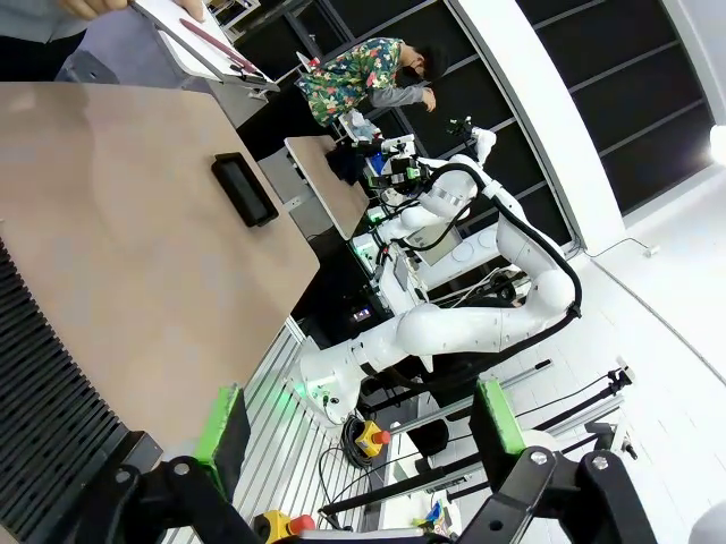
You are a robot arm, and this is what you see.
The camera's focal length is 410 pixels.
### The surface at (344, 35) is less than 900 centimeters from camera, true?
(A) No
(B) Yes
B

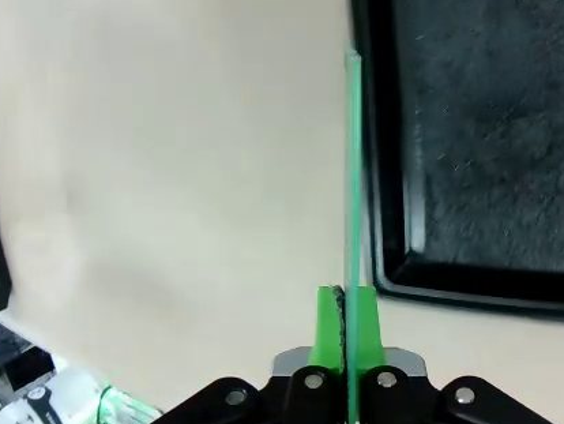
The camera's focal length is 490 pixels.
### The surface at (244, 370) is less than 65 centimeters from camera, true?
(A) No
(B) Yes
B

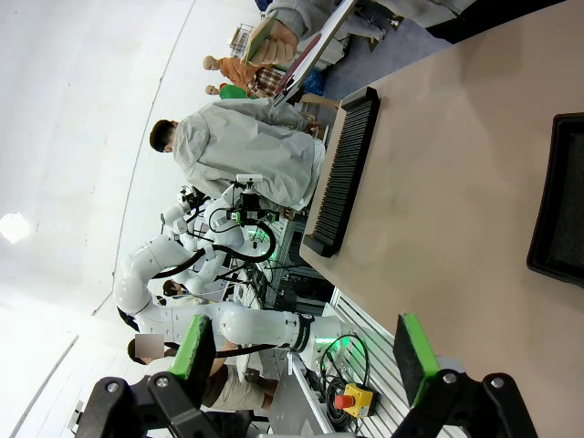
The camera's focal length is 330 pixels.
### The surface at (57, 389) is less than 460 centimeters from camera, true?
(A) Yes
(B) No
A

